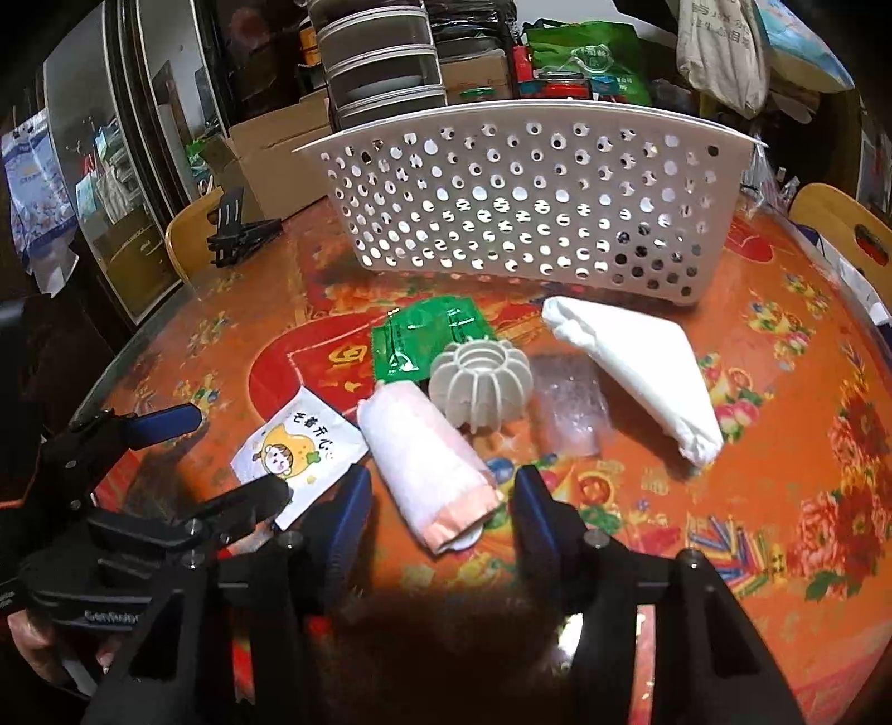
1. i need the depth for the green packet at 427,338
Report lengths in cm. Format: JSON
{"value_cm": 18.6}
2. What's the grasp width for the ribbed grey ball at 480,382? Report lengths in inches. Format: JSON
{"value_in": 1.7}
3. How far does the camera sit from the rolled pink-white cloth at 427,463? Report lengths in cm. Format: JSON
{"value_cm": 11.7}
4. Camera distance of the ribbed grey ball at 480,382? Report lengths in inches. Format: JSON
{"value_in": 5.1}
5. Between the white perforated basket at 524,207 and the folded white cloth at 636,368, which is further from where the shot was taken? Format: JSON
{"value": "white perforated basket"}
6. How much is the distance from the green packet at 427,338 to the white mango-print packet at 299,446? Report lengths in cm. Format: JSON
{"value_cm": 8.9}
